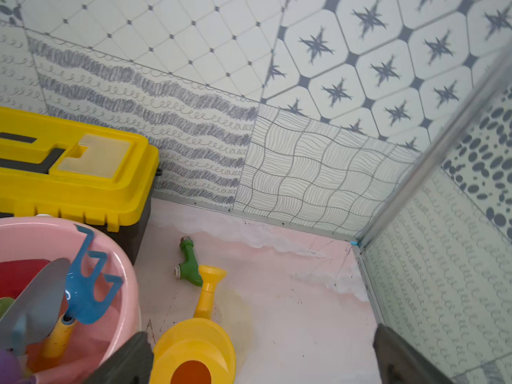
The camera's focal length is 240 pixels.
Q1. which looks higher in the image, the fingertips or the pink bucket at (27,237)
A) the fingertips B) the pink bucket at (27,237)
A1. B)

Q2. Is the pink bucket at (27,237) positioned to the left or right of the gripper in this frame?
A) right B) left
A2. B)

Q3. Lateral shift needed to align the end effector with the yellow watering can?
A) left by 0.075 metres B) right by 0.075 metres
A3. A)

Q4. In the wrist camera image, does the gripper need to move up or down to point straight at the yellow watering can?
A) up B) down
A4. B)

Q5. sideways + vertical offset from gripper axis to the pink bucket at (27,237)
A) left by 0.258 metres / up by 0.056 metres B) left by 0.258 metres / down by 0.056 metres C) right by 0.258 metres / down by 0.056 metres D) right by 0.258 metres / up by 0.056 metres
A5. B)

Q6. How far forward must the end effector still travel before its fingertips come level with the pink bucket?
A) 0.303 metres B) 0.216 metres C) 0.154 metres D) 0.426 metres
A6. C)

